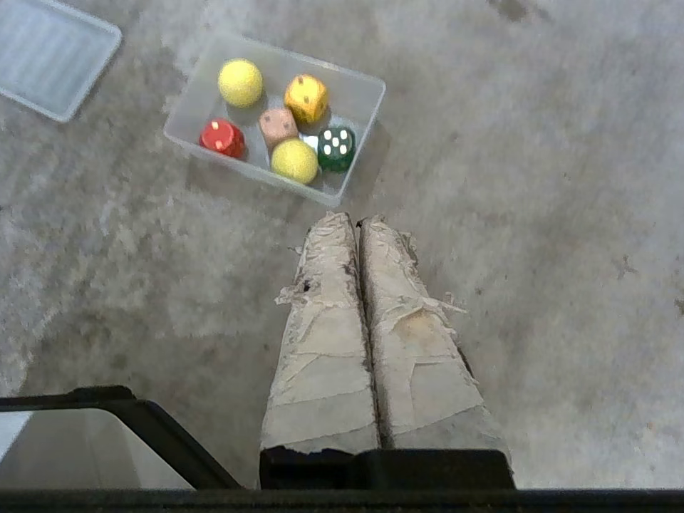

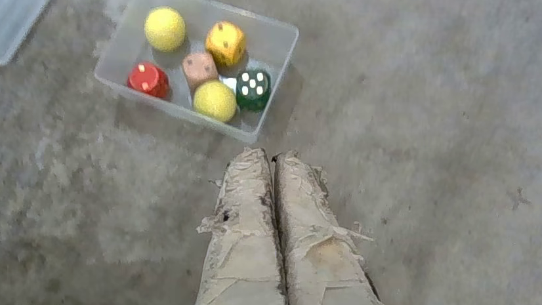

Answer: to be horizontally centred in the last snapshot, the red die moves right.
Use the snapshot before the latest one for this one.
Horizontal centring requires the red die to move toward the right.
